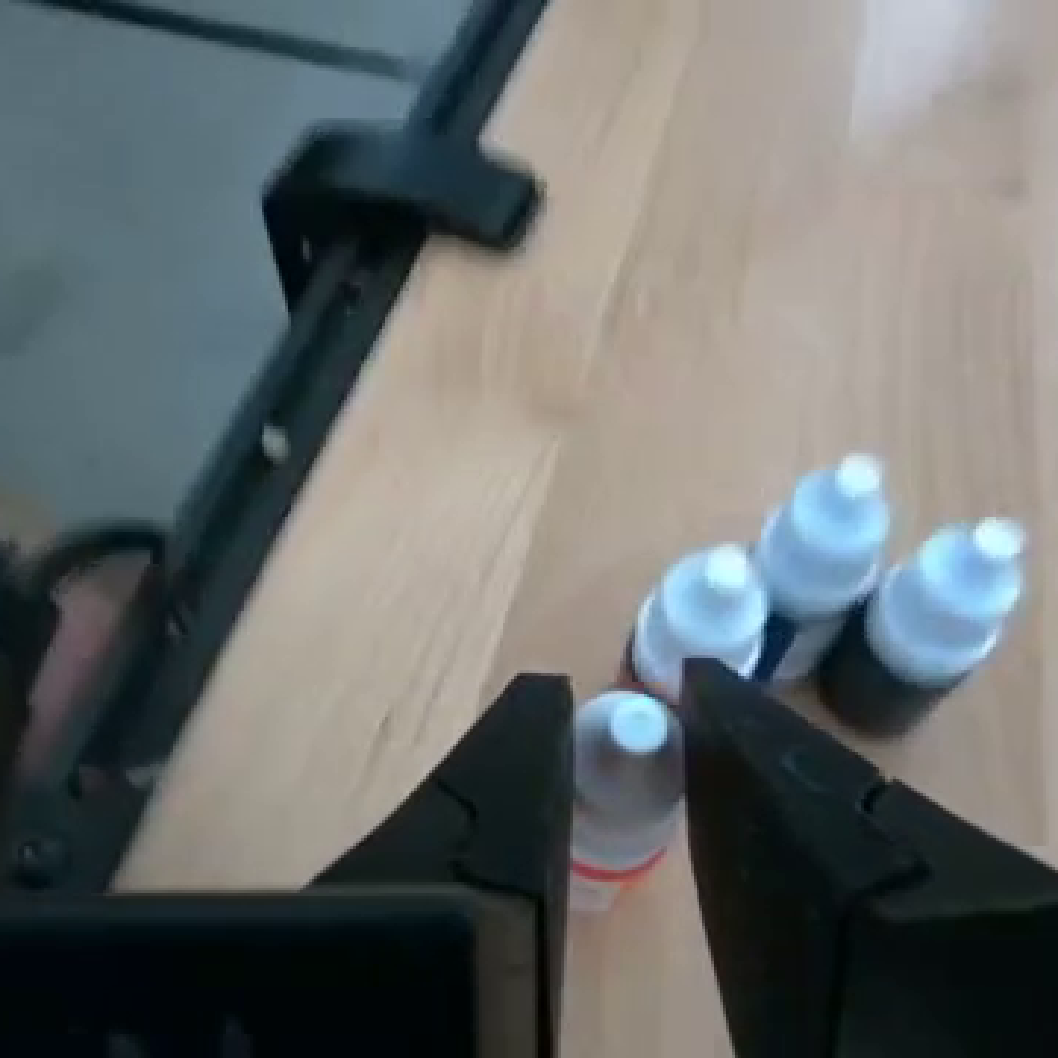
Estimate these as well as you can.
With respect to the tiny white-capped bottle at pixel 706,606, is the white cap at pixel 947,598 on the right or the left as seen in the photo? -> right
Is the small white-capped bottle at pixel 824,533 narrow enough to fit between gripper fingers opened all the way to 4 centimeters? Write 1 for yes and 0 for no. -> 1
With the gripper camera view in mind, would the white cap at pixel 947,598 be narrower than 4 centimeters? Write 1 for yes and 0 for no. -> 1
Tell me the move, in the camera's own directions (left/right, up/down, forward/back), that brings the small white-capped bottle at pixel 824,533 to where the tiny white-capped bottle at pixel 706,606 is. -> left 1.9 centimeters, down 0.9 centimeters and back 1.2 centimeters
